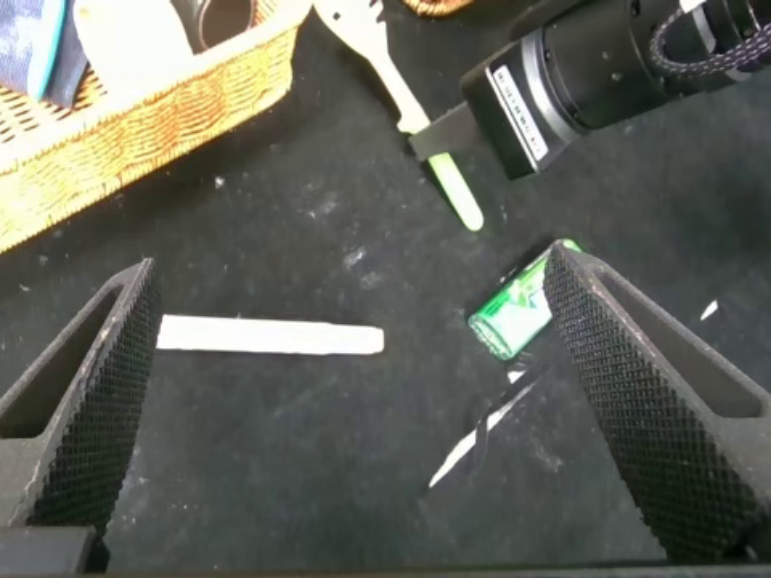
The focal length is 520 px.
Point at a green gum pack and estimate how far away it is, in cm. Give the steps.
Pixel: (513, 313)
Endpoints: (506, 285), (544, 327)
Size in the image = √((544 - 506)² + (327 - 285)²) = 57 px
True size ≈ 3.1 cm
Distance = focal length × true size / size in the image = 520 × 3.1 / 57 = 28.3 cm
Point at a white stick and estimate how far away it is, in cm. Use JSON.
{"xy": [270, 336], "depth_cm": 26.8}
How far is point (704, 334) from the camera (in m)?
0.327
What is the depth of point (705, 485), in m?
0.073
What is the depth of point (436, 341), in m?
0.294
